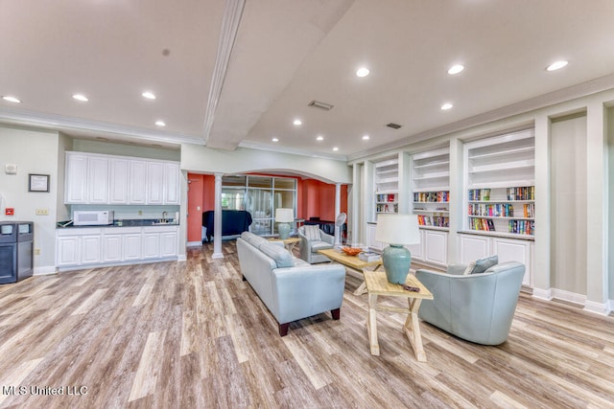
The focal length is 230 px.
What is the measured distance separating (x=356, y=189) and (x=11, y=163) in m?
7.20

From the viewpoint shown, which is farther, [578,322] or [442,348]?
[578,322]

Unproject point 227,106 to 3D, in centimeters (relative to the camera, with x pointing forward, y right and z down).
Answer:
(298, -104, -129)

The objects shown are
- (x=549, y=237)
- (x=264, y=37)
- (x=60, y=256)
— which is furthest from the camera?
(x=60, y=256)

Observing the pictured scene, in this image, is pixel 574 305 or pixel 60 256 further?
pixel 60 256

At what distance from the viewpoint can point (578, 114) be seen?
3.06m

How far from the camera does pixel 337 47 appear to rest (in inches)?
85.3

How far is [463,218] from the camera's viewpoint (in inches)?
170

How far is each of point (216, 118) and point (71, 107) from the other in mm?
2317

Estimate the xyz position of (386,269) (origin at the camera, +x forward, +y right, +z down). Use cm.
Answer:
(223, 78, 64)

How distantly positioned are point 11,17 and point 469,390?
4499 mm

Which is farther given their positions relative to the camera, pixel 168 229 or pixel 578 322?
pixel 168 229

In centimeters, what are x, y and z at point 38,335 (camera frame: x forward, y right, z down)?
(219, -259, 127)

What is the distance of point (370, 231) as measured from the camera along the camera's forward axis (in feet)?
21.0

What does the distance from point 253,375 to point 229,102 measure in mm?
2893

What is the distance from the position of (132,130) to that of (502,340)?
6407 mm

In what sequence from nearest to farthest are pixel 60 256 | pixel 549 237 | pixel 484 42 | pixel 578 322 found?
1. pixel 484 42
2. pixel 578 322
3. pixel 549 237
4. pixel 60 256

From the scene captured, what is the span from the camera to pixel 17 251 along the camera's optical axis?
3648 mm

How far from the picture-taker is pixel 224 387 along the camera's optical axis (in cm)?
163

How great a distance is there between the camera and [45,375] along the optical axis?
66.8 inches

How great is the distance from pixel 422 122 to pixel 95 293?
5924 millimetres

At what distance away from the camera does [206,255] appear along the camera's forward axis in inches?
227

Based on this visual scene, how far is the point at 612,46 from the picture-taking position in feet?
7.06
